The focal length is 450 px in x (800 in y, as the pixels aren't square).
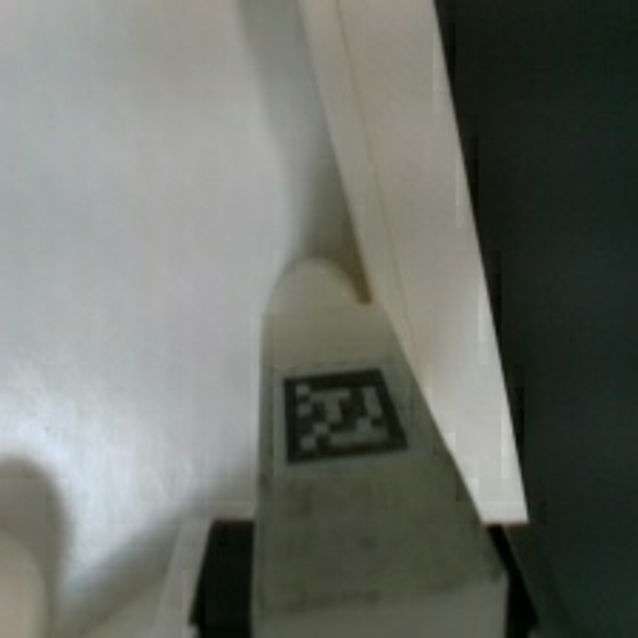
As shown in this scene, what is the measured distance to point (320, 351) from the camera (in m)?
0.089

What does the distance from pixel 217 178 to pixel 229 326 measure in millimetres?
24

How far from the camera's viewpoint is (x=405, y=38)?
0.330ft

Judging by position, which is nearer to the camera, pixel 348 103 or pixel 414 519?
pixel 414 519

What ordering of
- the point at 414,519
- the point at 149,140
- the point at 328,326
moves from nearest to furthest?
the point at 414,519 < the point at 328,326 < the point at 149,140

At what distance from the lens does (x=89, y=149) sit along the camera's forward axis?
12.0 centimetres

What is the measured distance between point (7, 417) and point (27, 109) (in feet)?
0.166

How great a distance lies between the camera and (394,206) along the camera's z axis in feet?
0.353

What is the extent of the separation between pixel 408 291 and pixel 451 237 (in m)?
0.013

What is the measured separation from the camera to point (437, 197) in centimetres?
10.8

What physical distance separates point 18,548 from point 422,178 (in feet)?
0.437

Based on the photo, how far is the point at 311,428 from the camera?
7.5 centimetres

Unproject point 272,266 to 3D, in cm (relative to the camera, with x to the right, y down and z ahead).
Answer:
(-1.5, -0.8, 13.0)

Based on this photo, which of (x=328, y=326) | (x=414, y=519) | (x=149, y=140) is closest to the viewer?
(x=414, y=519)

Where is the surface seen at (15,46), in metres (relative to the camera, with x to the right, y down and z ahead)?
(-0.078, -0.038, 0.114)

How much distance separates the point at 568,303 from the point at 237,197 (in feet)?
0.345

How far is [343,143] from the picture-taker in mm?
103

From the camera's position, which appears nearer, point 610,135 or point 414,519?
point 414,519

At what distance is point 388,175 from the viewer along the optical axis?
0.106m

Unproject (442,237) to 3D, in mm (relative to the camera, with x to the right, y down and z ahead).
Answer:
(29, -10, 110)

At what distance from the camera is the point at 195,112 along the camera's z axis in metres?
0.121

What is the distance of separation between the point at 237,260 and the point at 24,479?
0.074 metres

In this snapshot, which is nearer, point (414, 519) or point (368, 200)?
point (414, 519)
